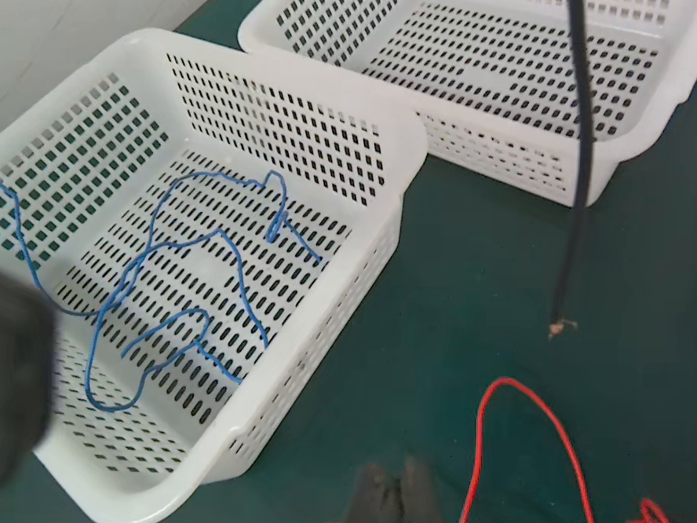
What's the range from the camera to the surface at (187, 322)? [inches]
17.0 inches
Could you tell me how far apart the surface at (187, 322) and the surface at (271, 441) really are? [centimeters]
11.8 centimeters
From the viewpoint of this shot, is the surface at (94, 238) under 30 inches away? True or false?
True
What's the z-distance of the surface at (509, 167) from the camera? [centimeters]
36.9 centimeters
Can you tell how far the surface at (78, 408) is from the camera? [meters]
0.336 meters
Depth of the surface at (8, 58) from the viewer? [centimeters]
60.4 centimeters
